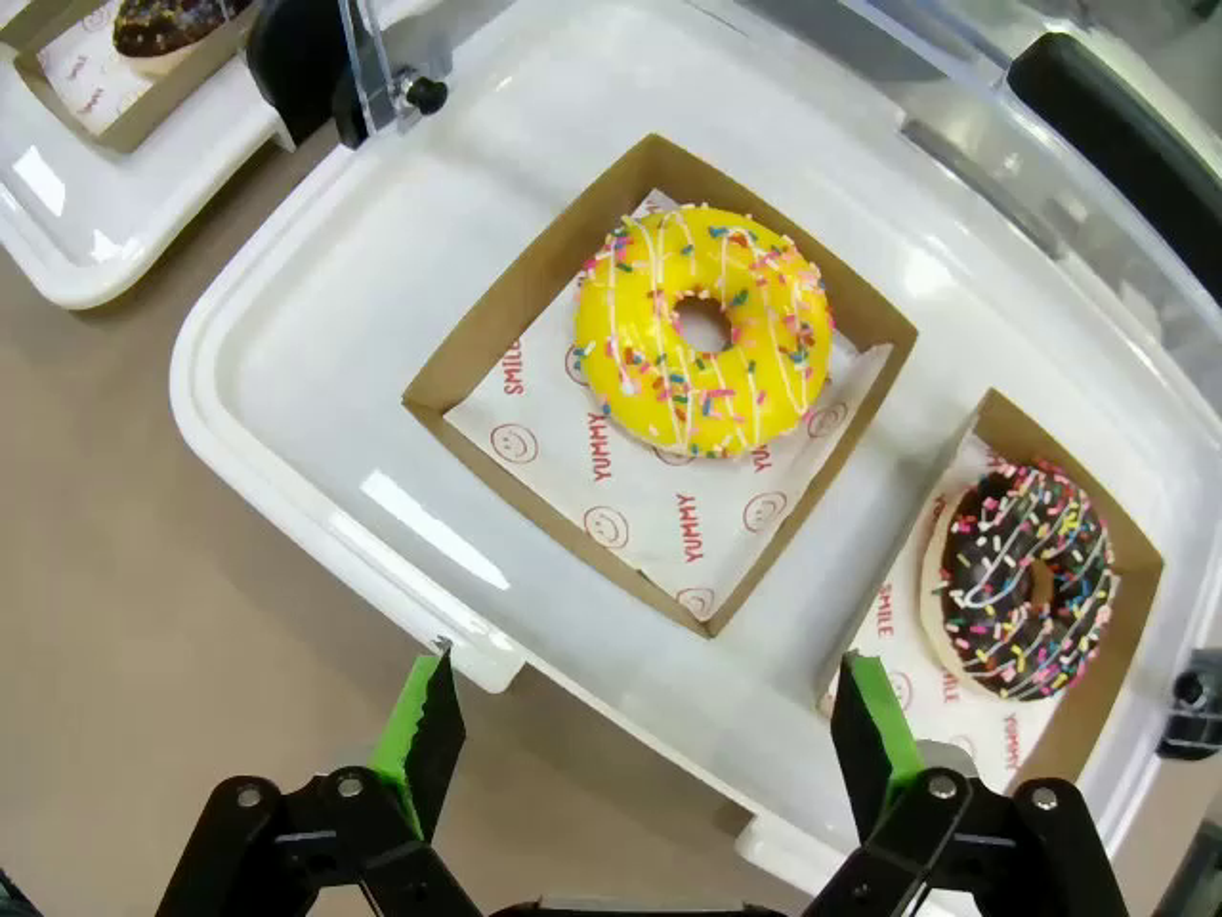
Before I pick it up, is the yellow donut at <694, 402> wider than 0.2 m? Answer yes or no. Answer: no
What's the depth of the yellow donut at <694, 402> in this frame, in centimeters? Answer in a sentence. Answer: From the viewpoint of this photo, the yellow donut at <694, 402> is 22.8 cm away.
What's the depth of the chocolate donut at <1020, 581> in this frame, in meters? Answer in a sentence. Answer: The estimated depth of the chocolate donut at <1020, 581> from the camera is 0.223 m.
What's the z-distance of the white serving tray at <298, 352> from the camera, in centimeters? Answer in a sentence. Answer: From the lens, the white serving tray at <298, 352> is about 24.1 cm away.
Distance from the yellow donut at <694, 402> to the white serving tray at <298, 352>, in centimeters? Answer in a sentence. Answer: Measured in 3D, the distance from the white serving tray at <298, 352> to the yellow donut at <694, 402> is 14.8 cm.
